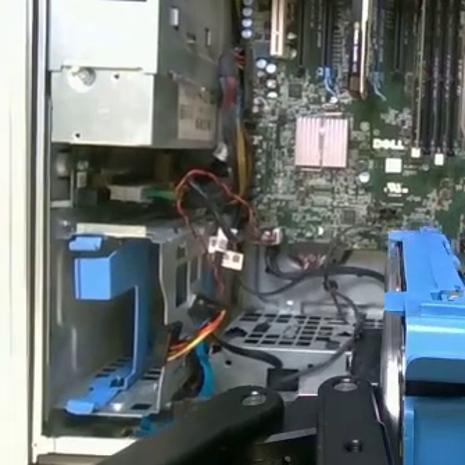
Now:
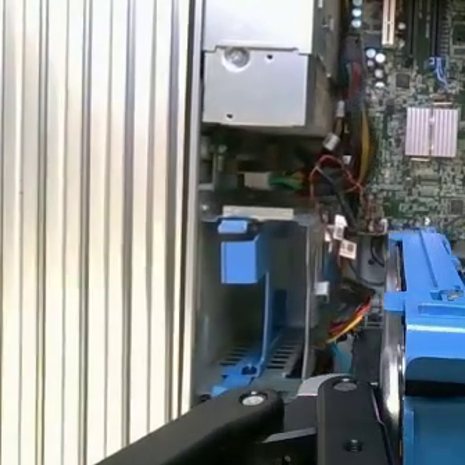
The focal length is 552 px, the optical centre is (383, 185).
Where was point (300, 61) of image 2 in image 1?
[146, 81]
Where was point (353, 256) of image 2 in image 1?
[239, 267]
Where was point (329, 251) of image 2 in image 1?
[209, 263]
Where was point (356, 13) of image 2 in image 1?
[246, 23]
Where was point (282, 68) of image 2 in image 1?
[128, 88]
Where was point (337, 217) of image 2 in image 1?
[219, 229]
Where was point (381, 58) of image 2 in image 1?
[271, 69]
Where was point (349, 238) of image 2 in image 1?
[231, 249]
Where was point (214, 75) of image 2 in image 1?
[61, 95]
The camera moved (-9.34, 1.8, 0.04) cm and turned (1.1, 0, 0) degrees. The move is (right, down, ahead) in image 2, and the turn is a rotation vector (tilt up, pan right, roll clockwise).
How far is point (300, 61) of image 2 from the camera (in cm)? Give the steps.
Same point in image 1: (146, 81)
Lens distortion: small
Without the rotation = (146, 81) rotated by (-1.1, 0, 0) degrees = (147, 92)
Shift in x = 147 - 300 = -153 px
Pixels from centre = 147 - 383 = -236 px
Depth = (focal length × move right - pixels from centre × move ahead) / shift = (552 × (-9.34) - (-236) × 0.04) / (-153) = (-5155.68 - (-9.44)) / (-153) = -5146.24 / (-153) = 33.6 cm
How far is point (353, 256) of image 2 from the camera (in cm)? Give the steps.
Same point in image 1: (239, 267)
Lens distortion: small
Without the rotation = (239, 267) rotated by (-1.1, 0, 0) degrees = (239, 278)
Shift in x = 239 - 353 = -114 px
Pixels from centre = 239 - 383 = -144 px
Depth = (focal length × move right - pixels from centre × move ahead) / shift = (552 × (-9.34) - (-144) × 0.04) / (-114) = (-5155.68 - (-5.76)) / (-114) = -5149.92 / (-114) = 45.2 cm
